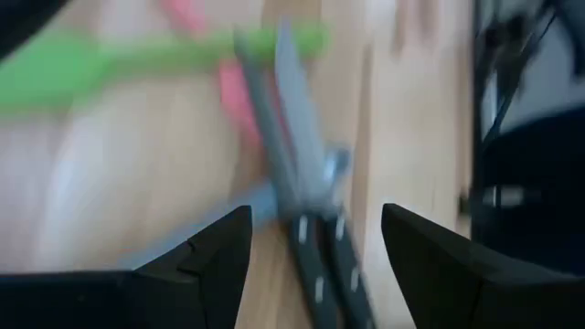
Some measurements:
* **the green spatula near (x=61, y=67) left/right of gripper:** left
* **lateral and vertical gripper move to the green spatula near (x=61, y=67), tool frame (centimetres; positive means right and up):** -12.7, 5.3
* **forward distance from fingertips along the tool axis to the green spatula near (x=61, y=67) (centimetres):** 5.8
